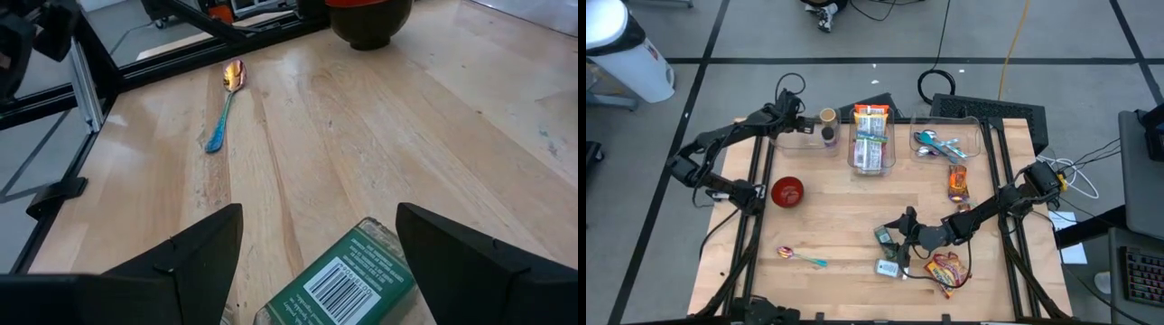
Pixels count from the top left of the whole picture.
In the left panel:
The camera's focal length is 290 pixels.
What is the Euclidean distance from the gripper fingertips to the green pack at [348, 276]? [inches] 2.0
